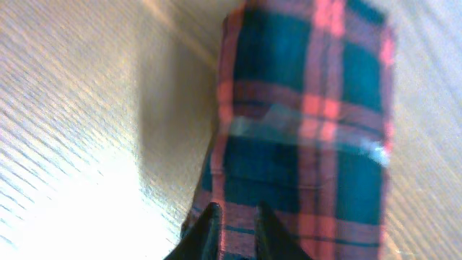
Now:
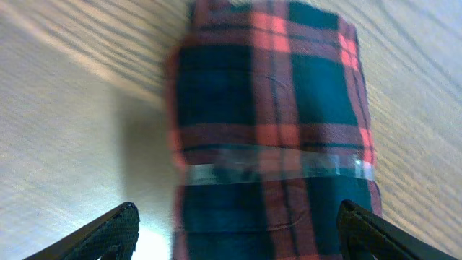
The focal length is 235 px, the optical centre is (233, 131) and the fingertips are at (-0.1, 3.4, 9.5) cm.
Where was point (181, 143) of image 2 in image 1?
[232, 94]
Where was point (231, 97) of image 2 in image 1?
[286, 64]
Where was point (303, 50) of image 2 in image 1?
[352, 39]
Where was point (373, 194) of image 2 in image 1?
[382, 181]
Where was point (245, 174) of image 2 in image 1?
[286, 135]
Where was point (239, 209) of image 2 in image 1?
[276, 164]
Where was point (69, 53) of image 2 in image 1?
out of view
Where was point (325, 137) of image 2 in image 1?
[359, 119]
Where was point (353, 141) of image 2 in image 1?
[379, 129]
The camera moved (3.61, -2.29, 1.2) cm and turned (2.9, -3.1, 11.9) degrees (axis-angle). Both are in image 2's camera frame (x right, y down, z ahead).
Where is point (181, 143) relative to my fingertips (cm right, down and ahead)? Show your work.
Same point in image 1: (232, 94)
Lens distortion: small
With the camera's turn undone = (232, 94) rotated by (-2.9, 3.1, -11.9) degrees = (238, 106)
Disparity in x = 238 − 181 = 57 px
Pixels from centre = 238 − 233 = 5 px
Depth = (focal length × move right − pixels from centre × move ahead) ÷ disparity = (235 × 3.61 − 5 × 1.2) ÷ 57 = (848.35 − 6) ÷ 57 = 842.35 ÷ 57 = 14.8 cm
Right of the camera = (x − centre x) × depth ÷ focal length = (181 − 233) × 14.8 ÷ 235 = -3.3 cm
Down from the camera = (y − centre y) × depth ÷ focal length = (143 − 131) × 14.8 ÷ 235 = 0.8 cm
From the fingertips = (right, down, depth) − fingertips = (-3.3, 0.8, 14.8) − (-0.1, 3.4, 9.5) = (-3.2, -2.6, 5.3) cm
Between the fingers? no
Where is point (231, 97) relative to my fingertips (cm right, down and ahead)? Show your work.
Same point in image 1: (286, 64)
Lens distortion: small
With the camera's turn undone = (286, 64) rotated by (-2.9, 3.1, -11.9) degrees = (285, 65)
Disparity in x = 285 − 231 = 54 px
Pixels from centre = 285 − 233 = 52 px
Depth = (focal length × move right − pixels from centre × move ahead) ÷ disparity = (235 × 3.61 − 52 × 1.2) ÷ 54 = (848.35 − 62.4) ÷ 54 = 785.95 ÷ 54 = 14.6 cm
Right of the camera = (x − centre x) × depth ÷ focal length = (231 − 233) × 14.6 ÷ 235 = -0.1 cm
Down from the camera = (y − centre y) × depth ÷ focal length = (97 − 131) × 14.6 ÷ 235 = -2.1 cm
From the fingertips = (right, down, depth) − fingertips = (-0.1, -2.1, 14.6) − (-0.1, 3.4, 9.5) = (0.0, -5.5, 5.1) cm
Between the fingers? no
